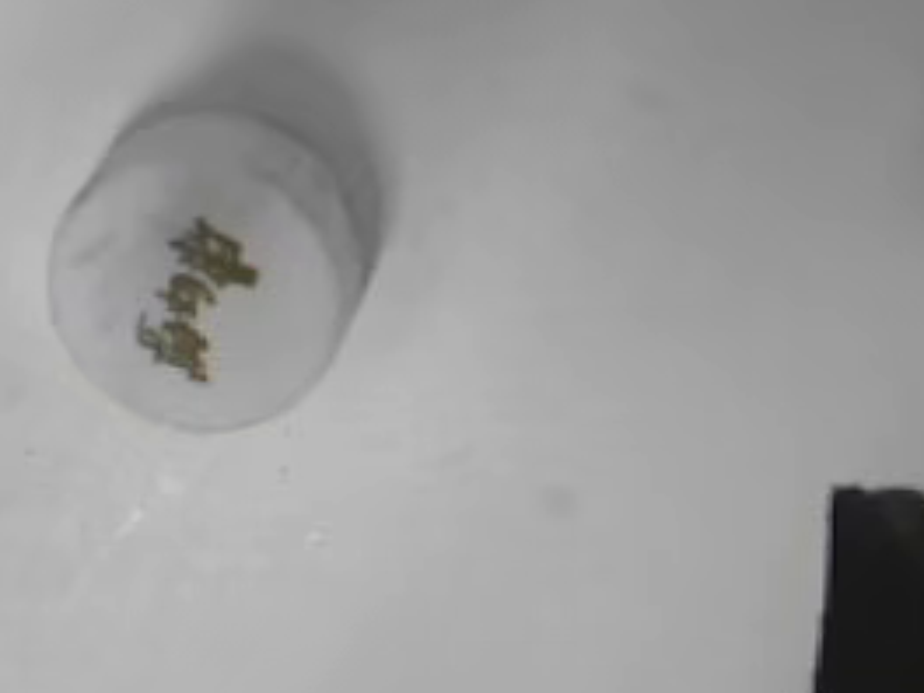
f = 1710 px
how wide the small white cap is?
2.8 centimetres
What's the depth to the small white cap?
16.2 centimetres
